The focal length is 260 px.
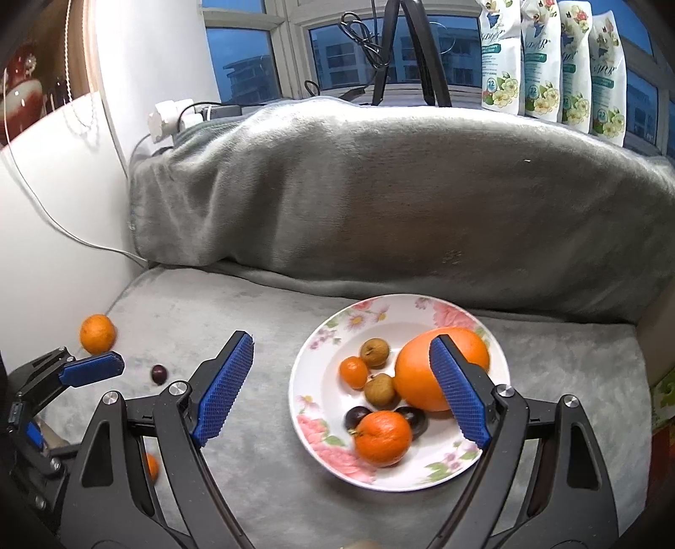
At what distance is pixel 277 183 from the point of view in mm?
249

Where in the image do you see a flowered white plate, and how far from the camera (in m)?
[305, 382], 0.197 m

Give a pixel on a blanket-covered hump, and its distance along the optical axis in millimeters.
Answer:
(401, 190), 200 millimeters

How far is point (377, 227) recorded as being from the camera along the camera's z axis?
23.0cm

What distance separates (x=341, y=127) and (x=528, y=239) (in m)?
0.188

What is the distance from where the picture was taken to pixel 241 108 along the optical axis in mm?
323

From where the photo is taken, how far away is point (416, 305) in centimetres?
24.0

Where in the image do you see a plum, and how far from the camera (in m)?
[159,374], 0.227 m

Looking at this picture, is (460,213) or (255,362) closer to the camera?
(460,213)

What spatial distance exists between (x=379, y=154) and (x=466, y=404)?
177 mm

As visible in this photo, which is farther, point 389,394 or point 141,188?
point 141,188

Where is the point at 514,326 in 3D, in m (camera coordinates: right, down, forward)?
(0.184, 0.063, 0.223)

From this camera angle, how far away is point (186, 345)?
10.65 inches

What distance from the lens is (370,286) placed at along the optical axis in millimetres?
292

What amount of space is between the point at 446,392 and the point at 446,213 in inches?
6.00

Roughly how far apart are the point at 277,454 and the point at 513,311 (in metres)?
0.274

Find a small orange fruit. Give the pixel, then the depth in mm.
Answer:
(353, 372), 203 mm

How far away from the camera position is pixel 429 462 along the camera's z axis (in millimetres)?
135

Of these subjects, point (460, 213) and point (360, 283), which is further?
point (360, 283)

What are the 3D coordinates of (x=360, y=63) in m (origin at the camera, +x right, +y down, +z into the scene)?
(0.079, -0.755, 0.746)

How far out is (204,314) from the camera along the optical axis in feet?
1.006

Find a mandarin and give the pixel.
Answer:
(383, 437)

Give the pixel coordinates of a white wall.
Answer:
(51, 254)
